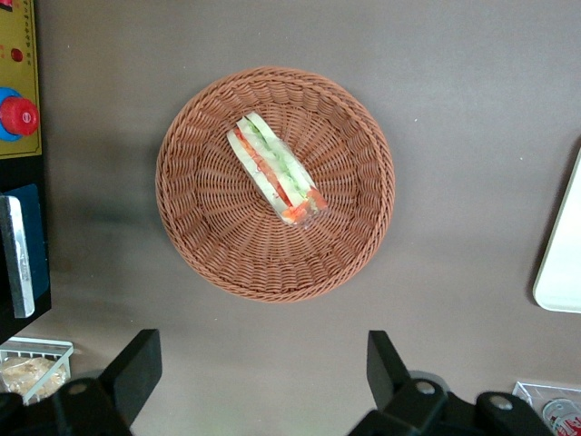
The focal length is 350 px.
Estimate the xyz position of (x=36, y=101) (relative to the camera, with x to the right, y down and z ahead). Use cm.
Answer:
(-31.8, -15.0, 43.4)

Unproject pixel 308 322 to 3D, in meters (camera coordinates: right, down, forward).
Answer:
(0.024, 0.156, 0.550)

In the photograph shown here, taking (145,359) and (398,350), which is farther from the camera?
(398,350)

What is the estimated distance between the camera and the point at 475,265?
1.677 ft

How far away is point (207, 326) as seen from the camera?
21.97 inches

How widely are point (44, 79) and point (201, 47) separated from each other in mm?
210

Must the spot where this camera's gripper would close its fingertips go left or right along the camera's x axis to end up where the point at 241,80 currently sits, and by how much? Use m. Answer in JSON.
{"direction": "left", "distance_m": 0.044}

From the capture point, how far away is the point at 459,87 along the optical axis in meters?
0.438

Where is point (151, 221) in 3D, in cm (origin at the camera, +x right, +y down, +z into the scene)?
(-20.4, -0.2, 50.6)

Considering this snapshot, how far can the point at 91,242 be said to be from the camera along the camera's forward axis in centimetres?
51.9

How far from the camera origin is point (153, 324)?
56.1cm

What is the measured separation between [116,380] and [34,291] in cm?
43.8

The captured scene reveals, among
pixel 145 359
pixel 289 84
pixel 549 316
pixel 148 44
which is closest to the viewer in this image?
pixel 145 359

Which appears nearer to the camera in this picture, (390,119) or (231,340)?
(390,119)

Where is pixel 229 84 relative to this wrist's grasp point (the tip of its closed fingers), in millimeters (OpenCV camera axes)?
(-59, -207, 227)

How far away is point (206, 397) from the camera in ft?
1.980

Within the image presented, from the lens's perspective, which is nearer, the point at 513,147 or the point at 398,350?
the point at 513,147

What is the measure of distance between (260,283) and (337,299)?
127 millimetres

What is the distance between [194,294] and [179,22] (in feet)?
1.224

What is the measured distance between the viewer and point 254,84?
1.302 ft

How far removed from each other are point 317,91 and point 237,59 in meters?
0.121

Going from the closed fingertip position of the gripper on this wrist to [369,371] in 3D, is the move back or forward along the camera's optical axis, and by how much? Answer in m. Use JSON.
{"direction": "back", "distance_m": 0.022}

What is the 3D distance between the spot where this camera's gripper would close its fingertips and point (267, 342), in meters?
0.426

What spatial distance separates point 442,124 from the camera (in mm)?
453

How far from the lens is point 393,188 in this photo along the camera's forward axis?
1.391ft

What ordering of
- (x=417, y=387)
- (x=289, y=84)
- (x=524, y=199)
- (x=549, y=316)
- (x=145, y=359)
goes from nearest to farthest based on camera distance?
(x=417, y=387), (x=145, y=359), (x=289, y=84), (x=524, y=199), (x=549, y=316)

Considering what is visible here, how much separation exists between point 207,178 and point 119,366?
37.6 cm
